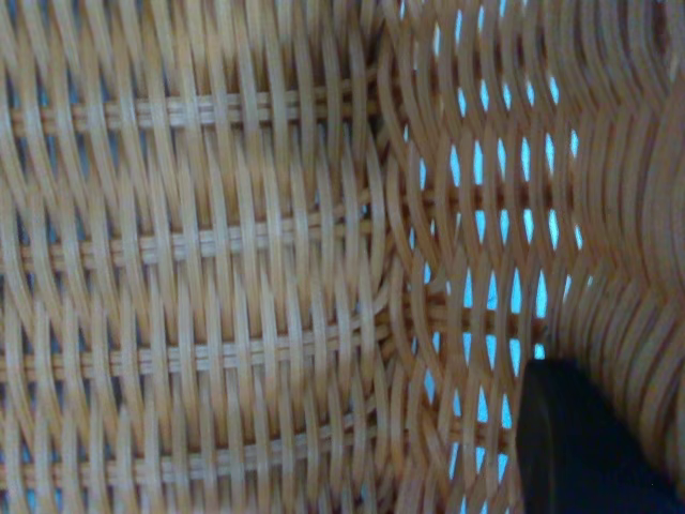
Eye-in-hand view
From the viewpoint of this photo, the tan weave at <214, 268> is 13.9 cm away.
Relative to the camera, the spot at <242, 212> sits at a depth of 13.7 cm.
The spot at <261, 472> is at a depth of 14.5 cm.
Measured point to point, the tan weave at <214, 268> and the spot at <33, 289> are 3.7 cm apart.
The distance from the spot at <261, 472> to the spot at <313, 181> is 6.5 cm.
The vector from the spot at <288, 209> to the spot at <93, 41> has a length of 5.0 cm.
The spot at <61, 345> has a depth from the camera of 13.8 cm.
